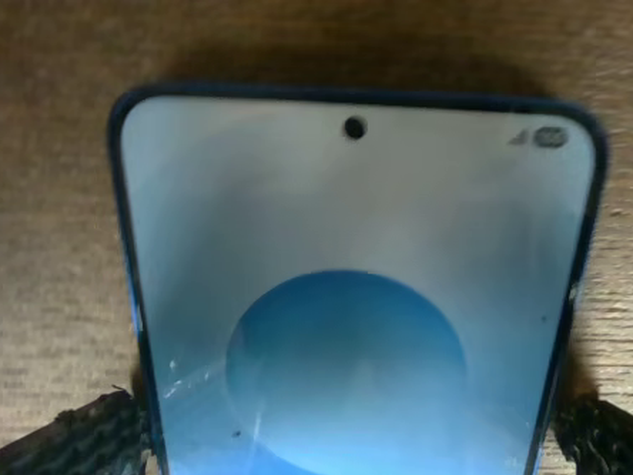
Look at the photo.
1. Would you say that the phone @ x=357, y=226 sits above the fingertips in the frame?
Yes.
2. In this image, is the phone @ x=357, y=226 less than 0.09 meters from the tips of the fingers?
Yes.
